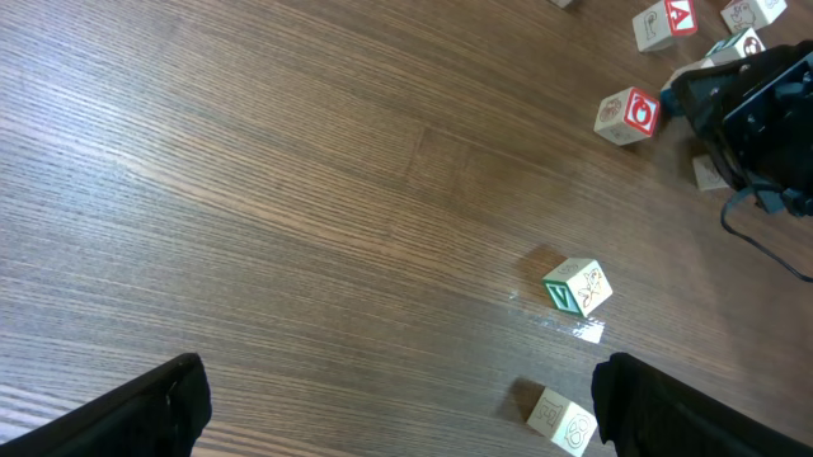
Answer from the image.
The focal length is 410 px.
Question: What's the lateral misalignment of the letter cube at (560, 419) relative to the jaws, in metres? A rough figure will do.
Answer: 0.11 right

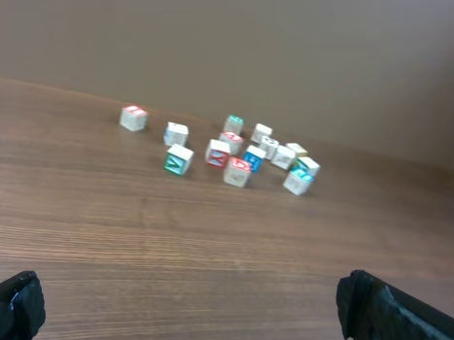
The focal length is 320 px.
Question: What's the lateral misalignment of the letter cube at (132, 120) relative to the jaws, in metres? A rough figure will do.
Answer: 0.10 left

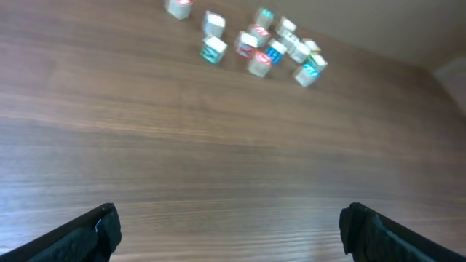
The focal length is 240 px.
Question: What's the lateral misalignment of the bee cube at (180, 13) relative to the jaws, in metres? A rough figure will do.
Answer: 0.10 left

